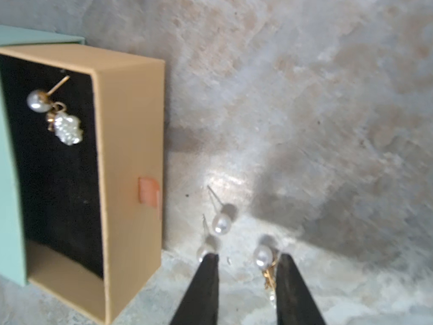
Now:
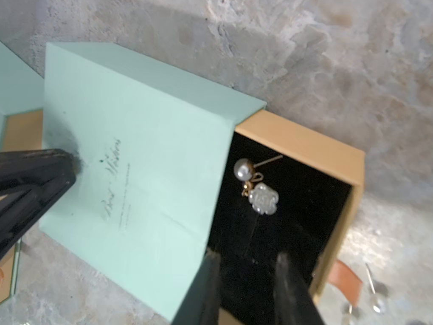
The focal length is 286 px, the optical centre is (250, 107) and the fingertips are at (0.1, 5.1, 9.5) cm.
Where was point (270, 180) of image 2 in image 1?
[72, 107]
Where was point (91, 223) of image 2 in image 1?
out of view
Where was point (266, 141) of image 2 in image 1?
[33, 57]
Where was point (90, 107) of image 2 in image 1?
out of view
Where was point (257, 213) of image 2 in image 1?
[67, 144]
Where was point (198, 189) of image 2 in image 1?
out of view
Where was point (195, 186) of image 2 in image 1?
out of view
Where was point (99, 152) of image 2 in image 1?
out of view
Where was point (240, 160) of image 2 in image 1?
[33, 91]
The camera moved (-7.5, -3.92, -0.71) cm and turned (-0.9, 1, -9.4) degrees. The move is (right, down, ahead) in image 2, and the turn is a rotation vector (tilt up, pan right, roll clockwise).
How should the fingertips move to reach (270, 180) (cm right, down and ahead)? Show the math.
Same point in image 1: (72, 107)
Lens distortion: small
With the camera's turn undone = (72, 107) rotated by (0.9, -1, 9.4) degrees = (68, 73)
Parallax in x = 68 − 270 = -202 px
Pixels from centre = 68 − 250 = -182 px
Depth = (focal length × move right − pixels from centre × move ahead) ÷ parallax = (286 × (-7.5) − (-182) × (-0.71)) ÷ (-202) = (-2145 − 129.22) ÷ (-202) = -2274.22 ÷ (-202) = 11.3 cm
Right of the camera ≈ 0.8 cm
Down from the camera ≈ 2.6 cm
Offset = (right, down, depth) − fingertips = (0.8, 2.6, 11.3) − (0.1, 5.1, 9.5) = (0.7, -2.5, 1.8) cm
Would closing now pinch that exact spot? no
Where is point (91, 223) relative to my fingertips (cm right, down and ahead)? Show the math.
Same point in image 1: out of view, so can't triangulate
Estimated depth ≈ 13.3 cm
Right of the camera ≈ -7.4 cm
Down from the camera ≈ 5.0 cm
Offset = (right, down, depth) − fingertips = (-7.4, 5.0, 13.3) − (0.1, 5.1, 9.5) = (-7.5, -0.1, 3.8) cm
Would closing now pinch that exact spot? no
